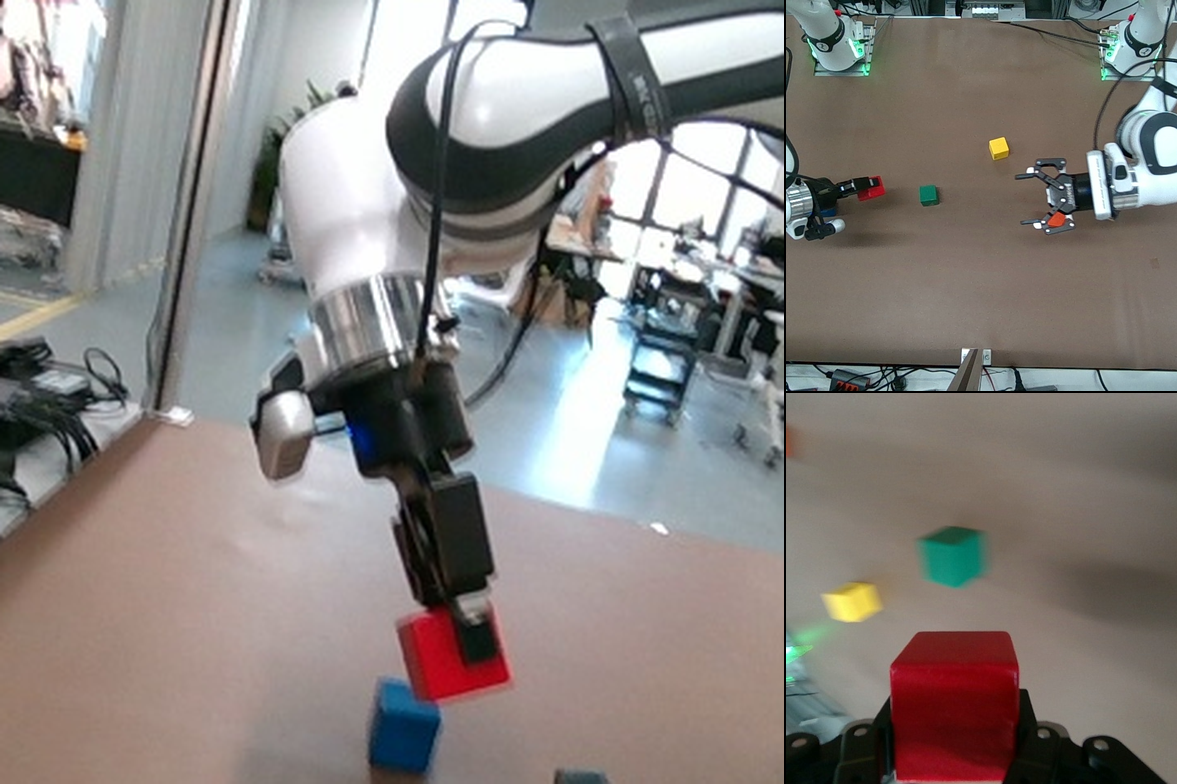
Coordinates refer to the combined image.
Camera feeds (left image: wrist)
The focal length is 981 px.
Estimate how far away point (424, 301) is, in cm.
56.9
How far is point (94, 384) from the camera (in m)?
1.461
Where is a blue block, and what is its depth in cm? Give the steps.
Position in the image: (402, 727)
Endpoints: (371, 719), (437, 735)
Size in pixels = √((437 − 371)² + (735 − 719)²) = 68 px
Actual size ≈ 5.4 cm
Distance = focal length × actual size / size in pixels = 981 × 5.4 / 68 = 77.9 cm
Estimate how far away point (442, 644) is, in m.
0.587
